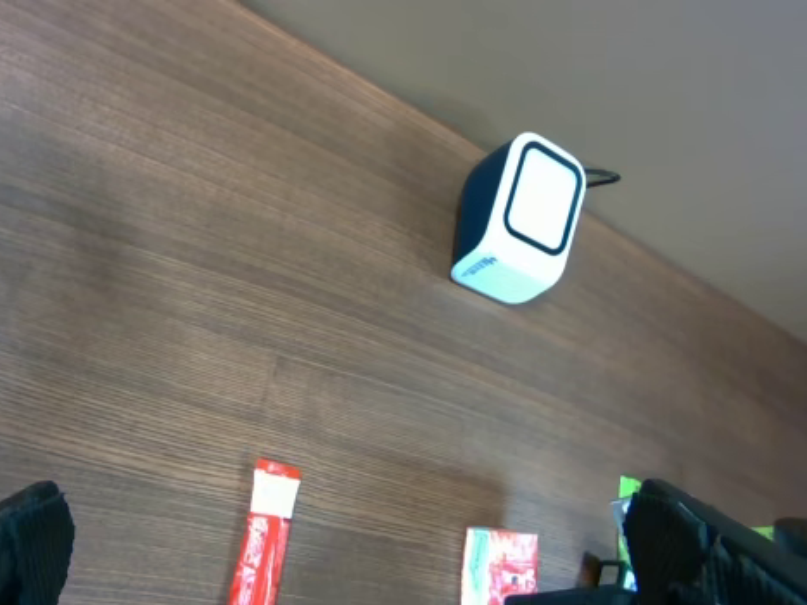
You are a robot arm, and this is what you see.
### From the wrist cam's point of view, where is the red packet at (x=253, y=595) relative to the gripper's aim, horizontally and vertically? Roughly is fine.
left by 60 millimetres; down by 231 millimetres

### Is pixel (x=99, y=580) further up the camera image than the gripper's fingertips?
no

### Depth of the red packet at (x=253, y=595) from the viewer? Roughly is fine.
approx. 339 millimetres

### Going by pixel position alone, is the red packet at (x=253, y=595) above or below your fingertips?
below

